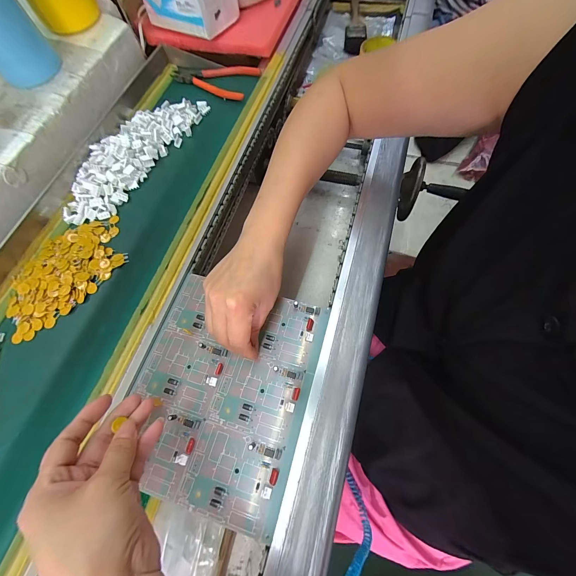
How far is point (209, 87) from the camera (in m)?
0.467
